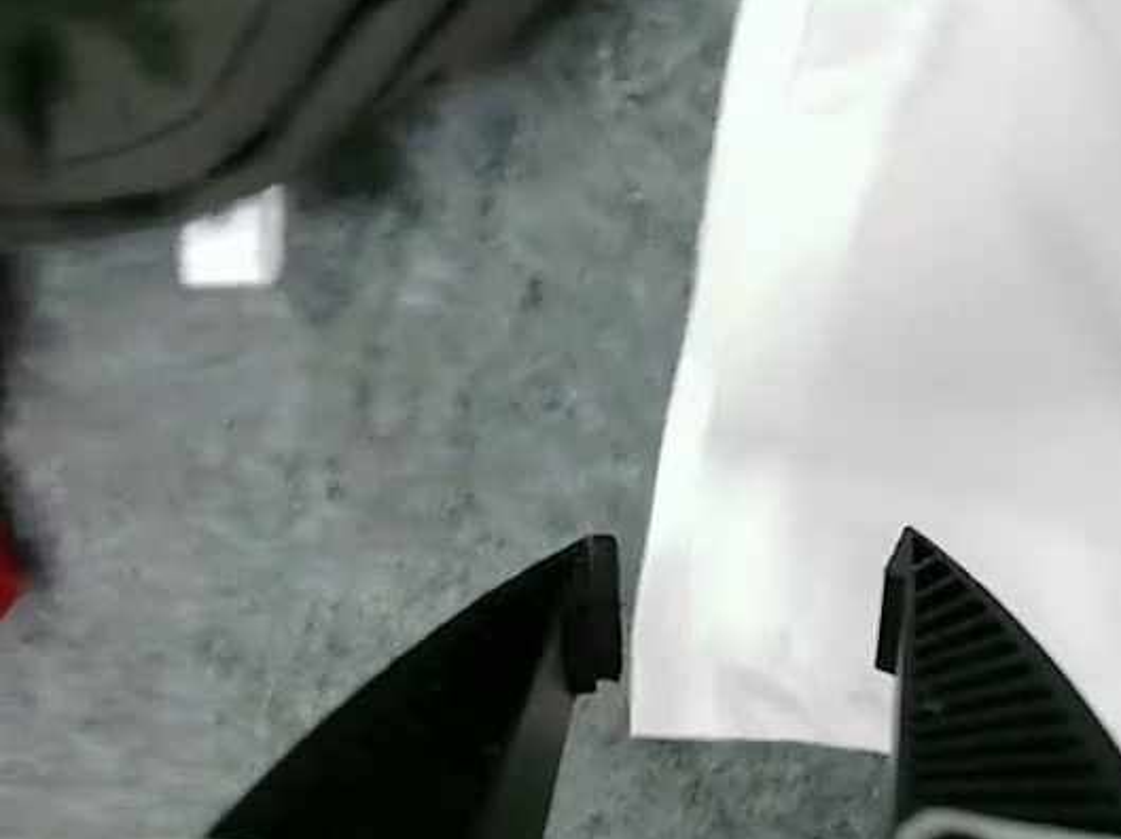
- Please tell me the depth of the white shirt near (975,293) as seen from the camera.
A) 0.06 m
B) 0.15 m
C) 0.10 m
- B) 0.15 m
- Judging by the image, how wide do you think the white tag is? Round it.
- 0.01 m.
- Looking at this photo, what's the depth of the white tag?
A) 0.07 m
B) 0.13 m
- B) 0.13 m
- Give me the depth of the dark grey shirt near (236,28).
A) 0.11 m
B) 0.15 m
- A) 0.11 m
